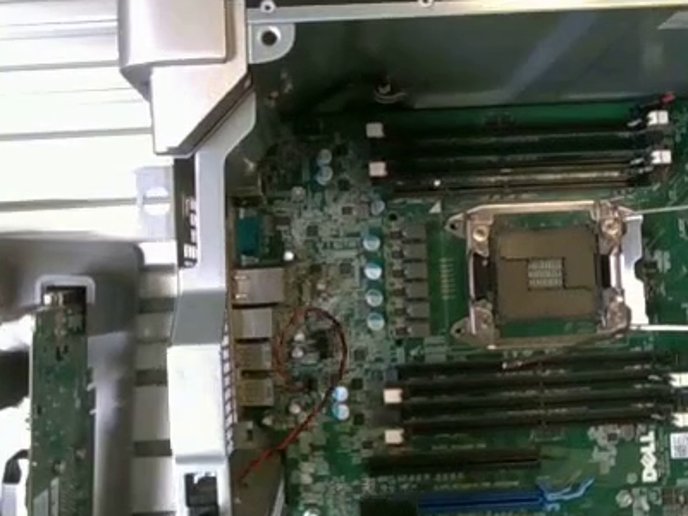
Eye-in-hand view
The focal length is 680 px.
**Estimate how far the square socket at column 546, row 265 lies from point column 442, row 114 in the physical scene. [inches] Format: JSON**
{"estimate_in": 3.9}

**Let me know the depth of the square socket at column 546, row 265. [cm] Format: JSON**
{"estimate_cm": 36.5}

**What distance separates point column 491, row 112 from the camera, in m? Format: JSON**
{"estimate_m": 0.368}

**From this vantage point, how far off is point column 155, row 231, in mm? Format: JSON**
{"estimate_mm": 226}

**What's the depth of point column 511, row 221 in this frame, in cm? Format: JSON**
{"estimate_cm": 36.6}

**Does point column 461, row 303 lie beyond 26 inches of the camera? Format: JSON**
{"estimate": false}

